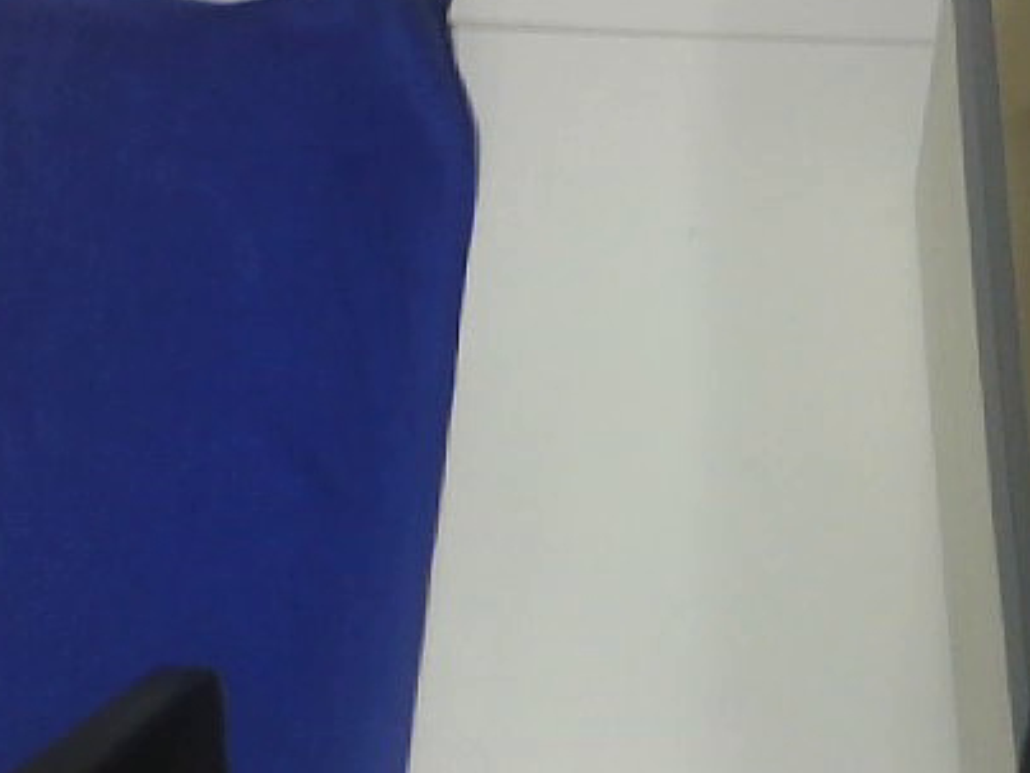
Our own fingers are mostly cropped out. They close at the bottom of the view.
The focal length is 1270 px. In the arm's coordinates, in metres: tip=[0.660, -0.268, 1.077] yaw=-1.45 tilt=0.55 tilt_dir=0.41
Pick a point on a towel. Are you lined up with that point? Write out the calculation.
Towel: pixel (113, 424)
Where the gripper would land: (757, 671)
Gap right in the image ≈ -0.249 m
Gap up in the image ≈ 0.092 m
Image right, in the arm's axes = (cos(yaw), sin(yaw)) = (cos(-1.45), sin(-1.45)) = (0.121, -0.993)
Image up, in the arm's axes = (-sin(yaw), cos(yaw)) = (0.993, 0.121)
Move = gap right × image right + gap up × image up = -0.249 × (0.121, -0.993) + 0.092 × (0.993, 0.121) = (0.061, 0.258) m
Target = tip + move = (0.660, -0.268) + (0.061, 0.258) = (0.721, -0.010) m
Length of the move = √(0.061² + 0.258²) = 0.265 m
Lined up (within 0.02 m)? 0.265 ≥ 0.02, so no
